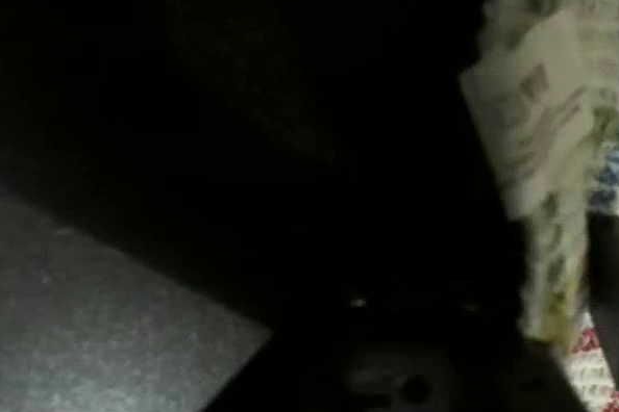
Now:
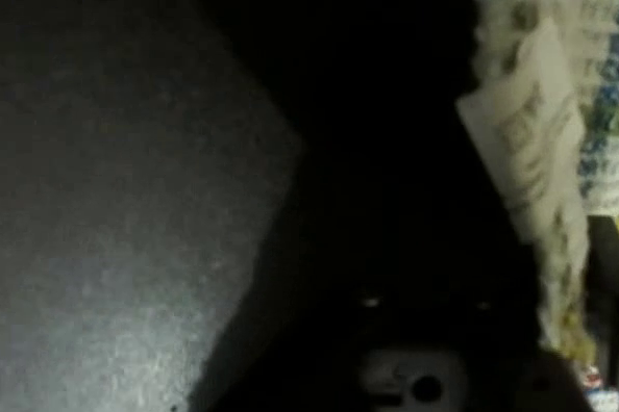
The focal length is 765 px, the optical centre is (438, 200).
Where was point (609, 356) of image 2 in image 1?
on the gripper
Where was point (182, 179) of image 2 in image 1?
out of view
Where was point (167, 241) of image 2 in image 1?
out of view
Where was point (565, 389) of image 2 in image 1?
on the gripper
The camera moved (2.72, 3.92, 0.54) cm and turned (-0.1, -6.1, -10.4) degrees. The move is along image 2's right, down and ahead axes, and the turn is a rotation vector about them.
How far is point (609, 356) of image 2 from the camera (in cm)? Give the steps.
Same point in image 1: it moves with the camera, so can't triangulate
Depth ~ 10.4 cm
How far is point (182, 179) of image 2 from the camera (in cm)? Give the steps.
Same point in image 1: out of view, so can't triangulate
Depth ~ 14.0 cm
